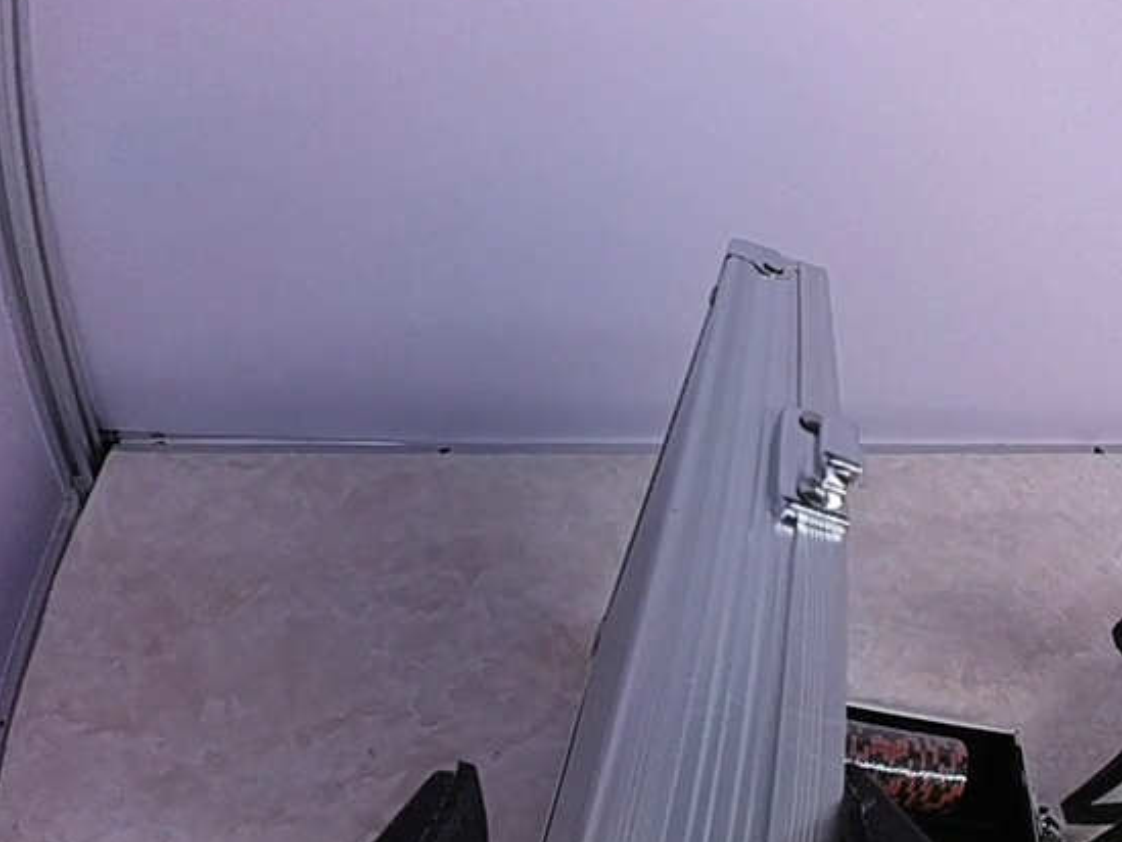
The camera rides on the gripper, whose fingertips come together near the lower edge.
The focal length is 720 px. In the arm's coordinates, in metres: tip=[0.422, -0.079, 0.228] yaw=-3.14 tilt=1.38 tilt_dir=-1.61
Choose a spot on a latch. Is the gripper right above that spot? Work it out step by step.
Latch: pixel (818, 448)
Where the gripper would land: (644, 801)
Offset right in the picture ≈ 0.027 m
Offset up in the picture ≈ 0.054 m
Picture right, in the arm's axes = (cos(yaw), sin(yaw)) = (cos(-3.14), sin(-3.14)) = (-1.000, -0.002)
Picture up, in the arm's axes = (-sin(yaw), cos(yaw)) = (0.002, -1.000)
Move = offset right · picture right + offset up · picture up = 0.027 · (-1.000, -0.002) + 0.054 · (0.002, -1.000) = (-0.027, -0.054) m
Goal = tip + move = (0.422, -0.079) + (-0.027, -0.054) = (0.395, -0.133) m
Distance to move = √((-0.027)² + (-0.054)²) = 0.060 m
Lined up (within 0.02 m)? 0.060 ≥ 0.02, so no
